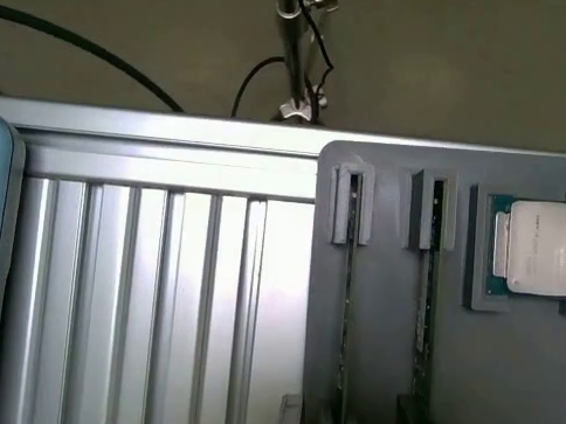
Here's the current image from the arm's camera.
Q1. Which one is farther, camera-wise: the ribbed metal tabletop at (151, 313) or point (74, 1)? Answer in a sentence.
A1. Between the ribbed metal tabletop at (151, 313) and point (74, 1), the more distant from the lens is point (74, 1).

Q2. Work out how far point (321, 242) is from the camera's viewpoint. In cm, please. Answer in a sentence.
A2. Seen from the camera, point (321, 242) lies at a depth of 21.8 centimetres.

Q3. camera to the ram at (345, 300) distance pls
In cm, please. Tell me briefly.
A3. The ram at (345, 300) is at a depth of 21.3 centimetres.

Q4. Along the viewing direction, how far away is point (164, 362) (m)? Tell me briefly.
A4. Point (164, 362) is at a depth of 0.227 metres.

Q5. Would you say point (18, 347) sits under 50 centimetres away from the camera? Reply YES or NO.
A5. YES.

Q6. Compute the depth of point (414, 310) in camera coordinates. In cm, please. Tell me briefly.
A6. In camera coordinates, point (414, 310) has a depth of 21.1 centimetres.

